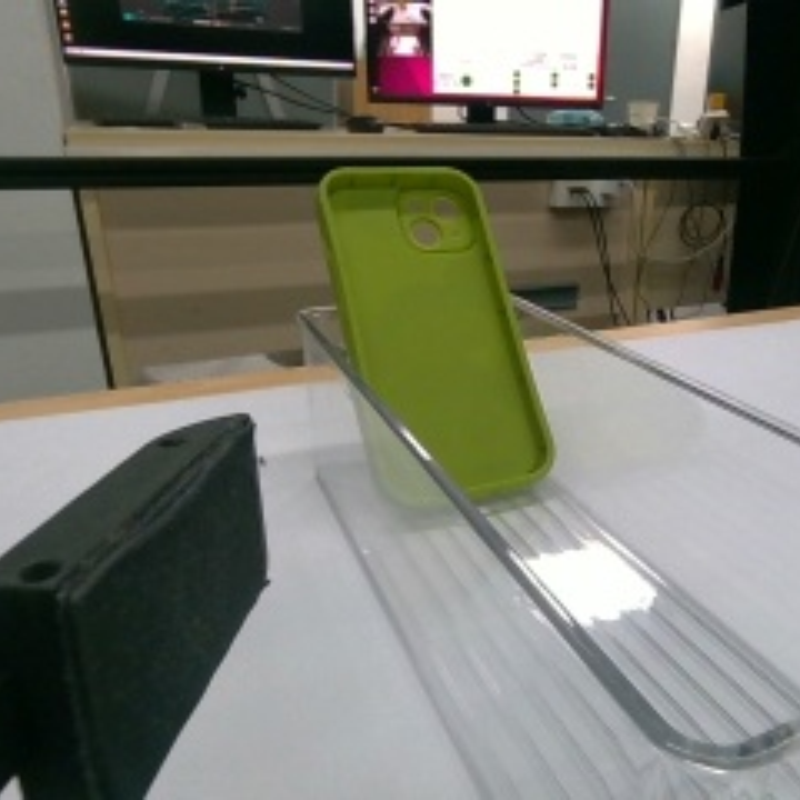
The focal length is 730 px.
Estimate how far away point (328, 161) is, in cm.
108.0
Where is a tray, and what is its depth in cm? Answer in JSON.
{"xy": [648, 668], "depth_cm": 21.3}
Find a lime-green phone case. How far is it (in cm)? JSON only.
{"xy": [415, 258], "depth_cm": 32.4}
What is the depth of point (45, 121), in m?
1.140
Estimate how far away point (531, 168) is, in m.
1.221
